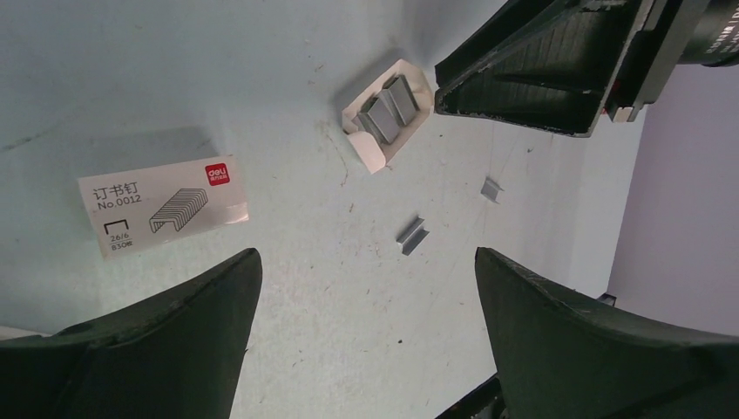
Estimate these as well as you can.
the red label horizontal side vs hand: left
end effector to the red label axial: 29 millimeters
